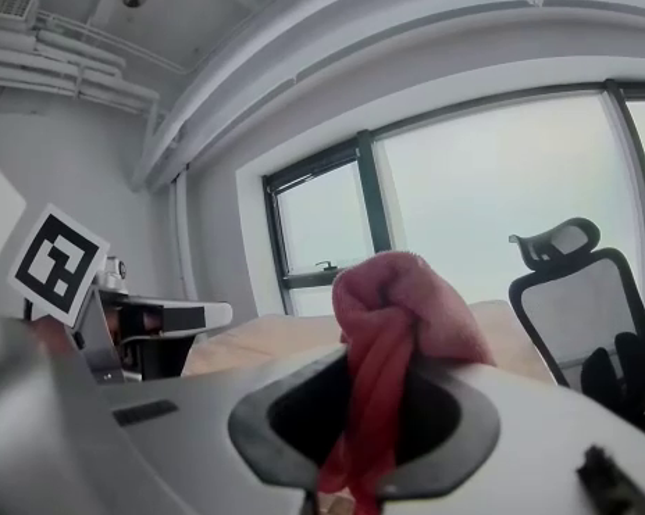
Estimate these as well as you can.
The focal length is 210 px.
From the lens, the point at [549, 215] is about 698 millimeters away.
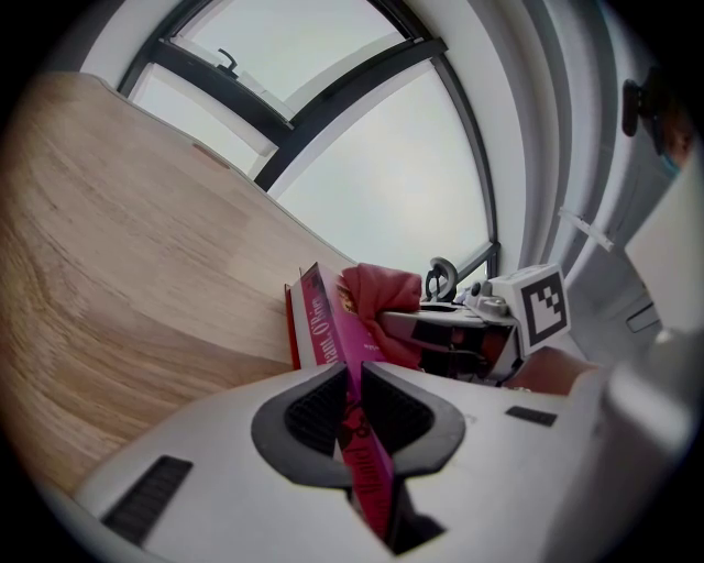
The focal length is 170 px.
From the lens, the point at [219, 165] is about 280 millimeters away.
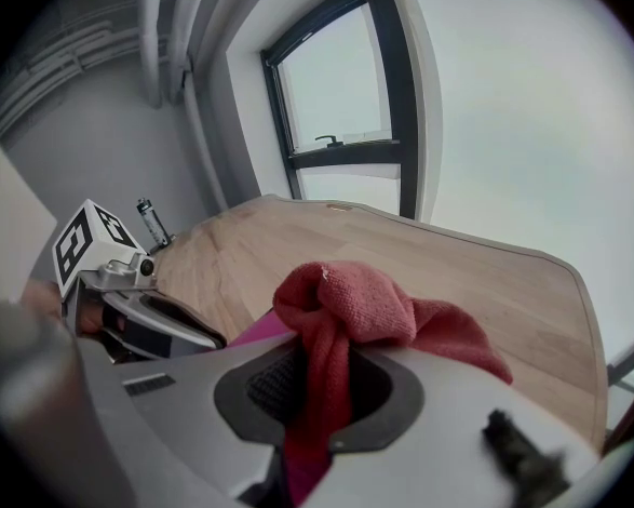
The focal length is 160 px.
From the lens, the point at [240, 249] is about 429 millimeters away.
